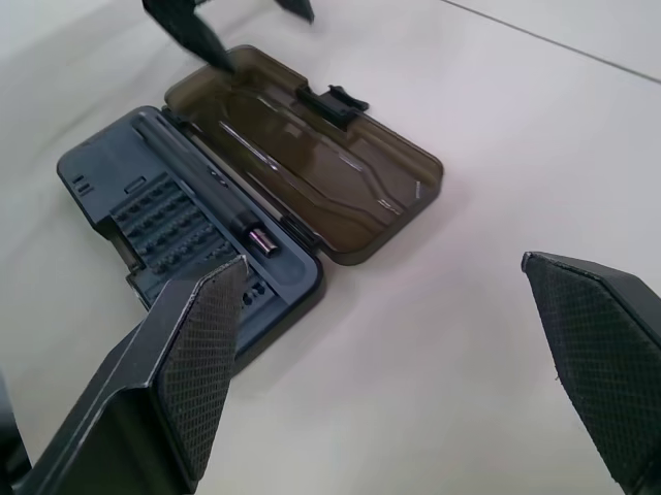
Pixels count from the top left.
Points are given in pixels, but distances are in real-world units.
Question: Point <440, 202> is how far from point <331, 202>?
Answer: I'd say 6.1 cm.

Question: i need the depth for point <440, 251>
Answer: It's about 21.2 cm away.

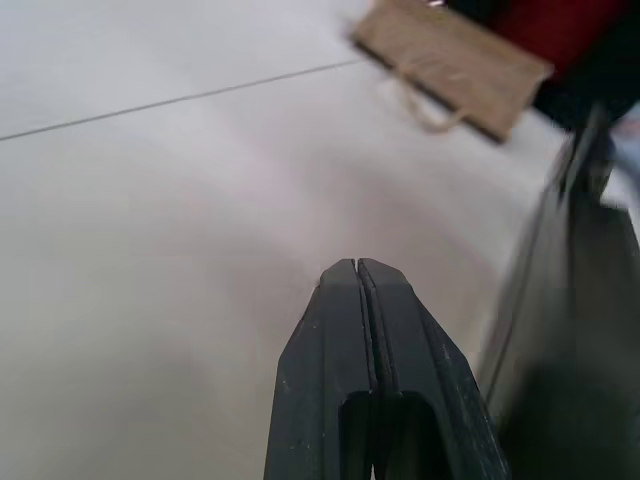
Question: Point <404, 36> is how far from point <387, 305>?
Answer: I'd say 41.0 cm.

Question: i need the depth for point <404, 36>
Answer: It's about 40.7 cm away.

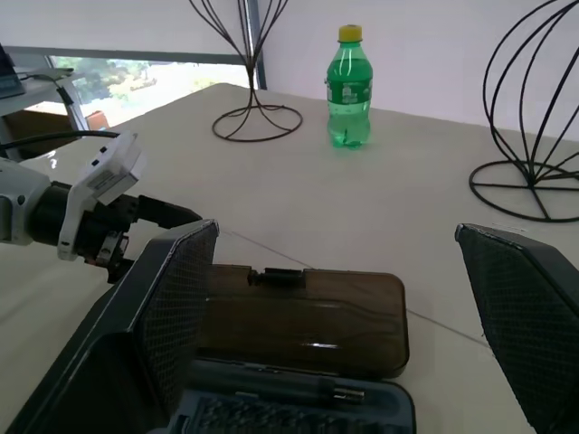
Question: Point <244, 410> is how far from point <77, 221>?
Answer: I'd say 18.1 cm.

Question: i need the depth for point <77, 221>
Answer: It's about 26.4 cm away.

